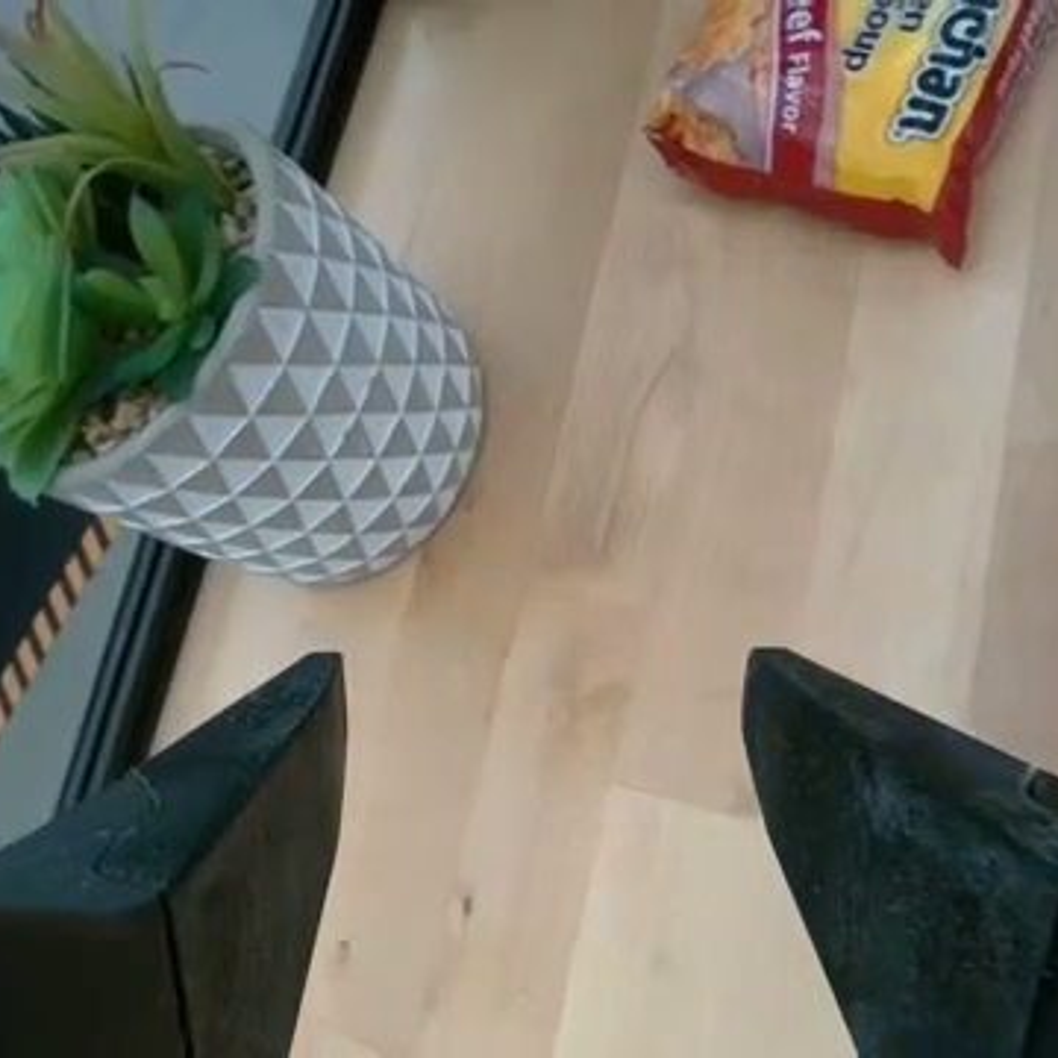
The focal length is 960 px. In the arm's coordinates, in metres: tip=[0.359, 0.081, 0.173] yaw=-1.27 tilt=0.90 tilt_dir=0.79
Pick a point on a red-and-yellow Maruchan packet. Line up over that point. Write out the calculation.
Red-and-yellow Maruchan packet: pixel (833, 104)
Spot straight below the gripper: (846, 846)
Error right in the picture ≈ 0.037 m
Error up in the picture ≈ 0.202 m
Picture right, in the arm's axes = (cos(yaw), sin(yaw)) = (cos(-1.27), sin(-1.27)) = (0.296, -0.955)
Picture up, in the arm's axes = (-sin(yaw), cos(yaw)) = (0.955, 0.296)
Move = error right · picture right + error up · picture up = 0.037 · (0.296, -0.955) + 0.202 · (0.955, 0.296) = (0.204, 0.024) m
Target = tip + move = (0.359, 0.081) + (0.204, 0.024) = (0.563, 0.105) m
Distance to move = √(0.204² + 0.024²) = 0.205 m
Lined up to begin with (within 0.02 m)? 0.205 ≥ 0.02, so no
